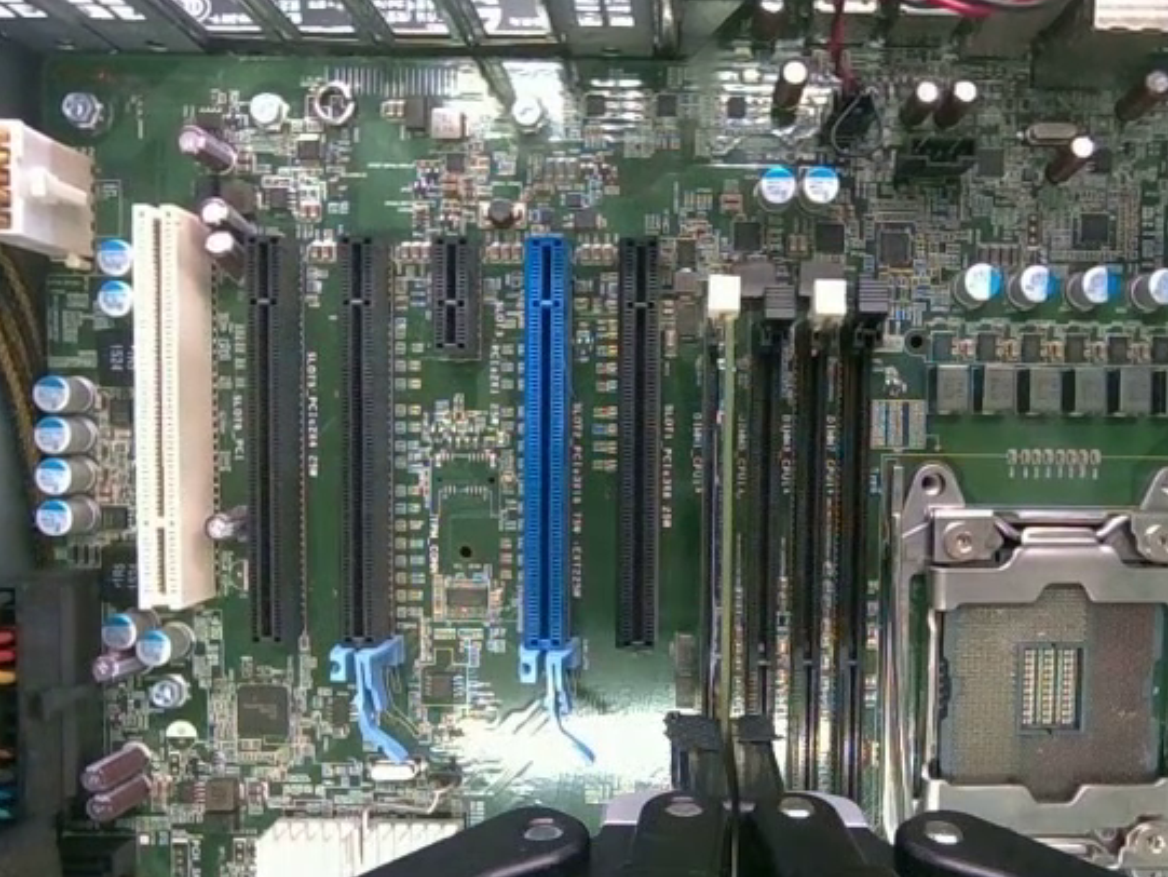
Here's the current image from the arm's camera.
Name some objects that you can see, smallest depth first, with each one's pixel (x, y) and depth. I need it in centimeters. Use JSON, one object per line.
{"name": "white expansion slot", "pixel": [173, 359], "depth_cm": 18.0}
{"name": "cylindrical capacitor", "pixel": [959, 98], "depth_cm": 18.1}
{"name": "cylindrical capacitor", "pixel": [208, 150], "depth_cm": 18.2}
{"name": "cylindrical capacitor", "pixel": [1071, 158], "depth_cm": 18.3}
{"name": "cylindrical capacitor", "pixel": [65, 476], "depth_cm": 18.5}
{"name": "black expansion slot", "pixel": [456, 260], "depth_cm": 18.6}
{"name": "cylindrical capacitor", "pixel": [109, 806], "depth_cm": 18.6}
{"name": "cylindrical capacitor", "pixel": [1089, 290], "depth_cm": 18.6}
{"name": "cylindrical capacitor", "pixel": [976, 286], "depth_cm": 18.7}
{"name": "cylindrical capacitor", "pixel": [163, 646], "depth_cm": 18.7}
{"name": "cylindrical capacitor", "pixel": [121, 631], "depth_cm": 18.7}
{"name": "cylindrical capacitor", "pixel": [76, 515], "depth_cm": 18.7}
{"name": "black expansion slot", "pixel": [275, 407], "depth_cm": 18.9}
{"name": "black expansion slot", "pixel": [368, 366], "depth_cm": 19.0}
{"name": "black memory slot", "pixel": [640, 363], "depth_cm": 19.1}
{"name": "cylindrical capacitor", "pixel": [132, 759], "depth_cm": 19.2}

